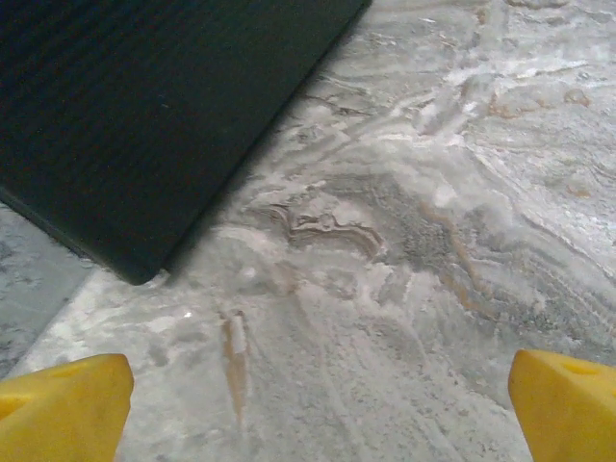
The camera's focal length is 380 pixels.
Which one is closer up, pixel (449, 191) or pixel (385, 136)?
pixel (449, 191)

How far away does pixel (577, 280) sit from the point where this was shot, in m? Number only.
0.168

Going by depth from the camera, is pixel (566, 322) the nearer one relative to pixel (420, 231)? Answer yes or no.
yes

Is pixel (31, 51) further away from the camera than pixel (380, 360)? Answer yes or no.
no

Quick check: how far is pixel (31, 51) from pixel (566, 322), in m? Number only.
0.226

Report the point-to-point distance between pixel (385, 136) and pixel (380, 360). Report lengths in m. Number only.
0.142

